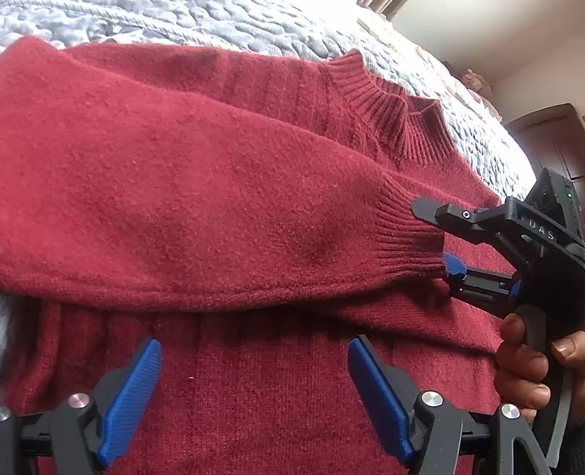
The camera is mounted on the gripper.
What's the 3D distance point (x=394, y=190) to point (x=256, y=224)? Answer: 12.8 centimeters
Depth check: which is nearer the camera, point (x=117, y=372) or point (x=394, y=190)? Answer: Point (x=117, y=372)
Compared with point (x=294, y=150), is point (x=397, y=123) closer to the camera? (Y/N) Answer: N
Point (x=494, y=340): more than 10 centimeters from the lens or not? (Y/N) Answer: Y
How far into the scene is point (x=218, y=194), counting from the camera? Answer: 16.4 centimeters
